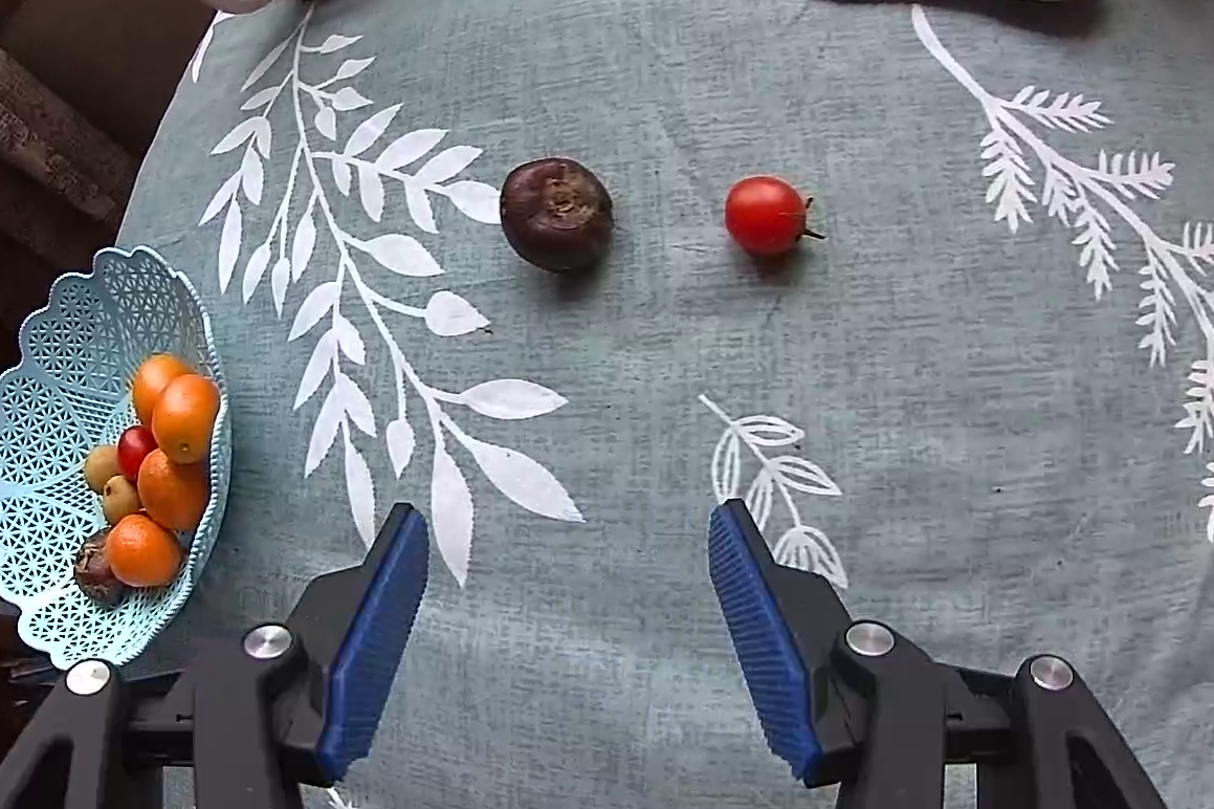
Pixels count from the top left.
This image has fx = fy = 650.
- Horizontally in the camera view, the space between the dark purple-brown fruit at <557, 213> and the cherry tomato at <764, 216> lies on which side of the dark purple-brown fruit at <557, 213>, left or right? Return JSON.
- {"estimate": "right"}
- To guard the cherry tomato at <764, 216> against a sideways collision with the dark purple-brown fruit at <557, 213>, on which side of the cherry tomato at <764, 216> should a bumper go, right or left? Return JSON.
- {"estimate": "left"}
